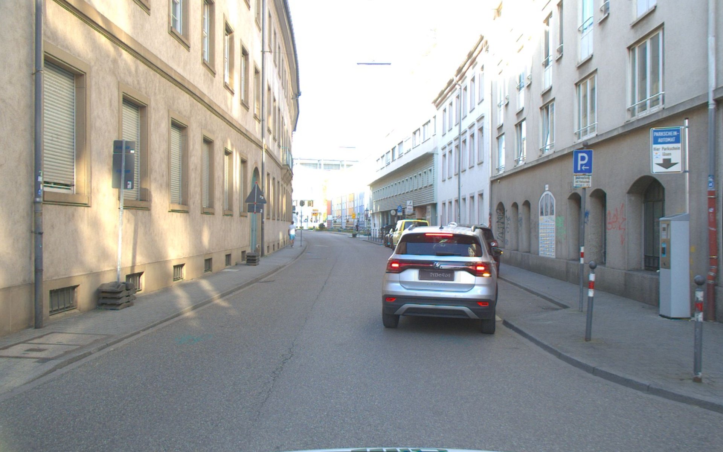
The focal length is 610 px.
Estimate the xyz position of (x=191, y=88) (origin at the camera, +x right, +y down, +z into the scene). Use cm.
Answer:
(-482, -348, 1662)

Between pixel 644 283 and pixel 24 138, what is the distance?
11451 millimetres

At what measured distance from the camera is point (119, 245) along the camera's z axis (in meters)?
12.1

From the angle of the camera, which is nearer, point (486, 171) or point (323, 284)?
point (323, 284)

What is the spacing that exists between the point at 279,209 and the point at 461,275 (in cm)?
2951

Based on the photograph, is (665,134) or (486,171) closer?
(665,134)

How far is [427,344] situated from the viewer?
26.0 ft

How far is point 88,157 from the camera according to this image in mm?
10751

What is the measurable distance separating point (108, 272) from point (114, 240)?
0.64 meters

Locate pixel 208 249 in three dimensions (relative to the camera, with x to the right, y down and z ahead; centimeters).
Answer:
(-488, 79, 1868)

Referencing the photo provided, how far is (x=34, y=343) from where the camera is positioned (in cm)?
768

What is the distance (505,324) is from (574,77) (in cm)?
934

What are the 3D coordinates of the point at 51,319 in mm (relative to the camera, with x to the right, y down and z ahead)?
(-4883, 1427, 9385)

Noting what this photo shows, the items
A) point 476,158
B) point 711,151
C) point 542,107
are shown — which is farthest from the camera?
point 476,158

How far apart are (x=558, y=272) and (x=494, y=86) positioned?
11.6 meters

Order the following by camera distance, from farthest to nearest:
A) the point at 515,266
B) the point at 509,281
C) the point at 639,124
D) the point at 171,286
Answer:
1. the point at 515,266
2. the point at 509,281
3. the point at 171,286
4. the point at 639,124

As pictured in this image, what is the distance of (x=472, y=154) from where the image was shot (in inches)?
1288

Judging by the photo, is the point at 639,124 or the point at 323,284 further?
the point at 323,284

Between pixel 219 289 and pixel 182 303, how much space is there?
2.32 meters

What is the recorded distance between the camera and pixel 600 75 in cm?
1487

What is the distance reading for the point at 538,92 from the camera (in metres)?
20.3

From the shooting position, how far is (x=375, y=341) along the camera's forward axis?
8.04m

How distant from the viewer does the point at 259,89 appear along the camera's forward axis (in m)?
28.1
